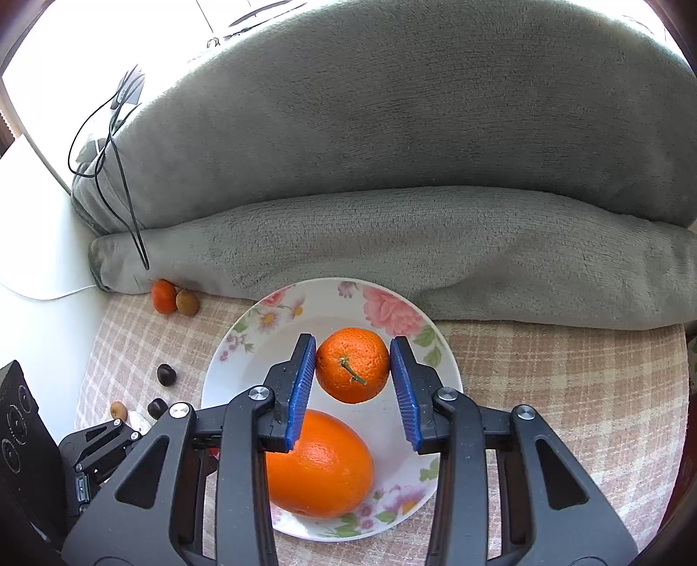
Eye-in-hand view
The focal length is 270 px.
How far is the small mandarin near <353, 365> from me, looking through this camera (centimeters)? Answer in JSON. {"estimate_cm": 11.1}
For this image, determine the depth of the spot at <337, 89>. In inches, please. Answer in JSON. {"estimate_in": 4.6}
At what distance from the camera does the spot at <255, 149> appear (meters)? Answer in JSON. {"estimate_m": 0.162}
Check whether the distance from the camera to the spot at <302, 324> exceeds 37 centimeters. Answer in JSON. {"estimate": false}
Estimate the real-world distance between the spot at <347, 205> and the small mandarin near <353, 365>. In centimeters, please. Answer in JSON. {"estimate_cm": 10.3}
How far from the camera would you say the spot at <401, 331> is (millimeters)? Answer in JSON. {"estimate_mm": 164}
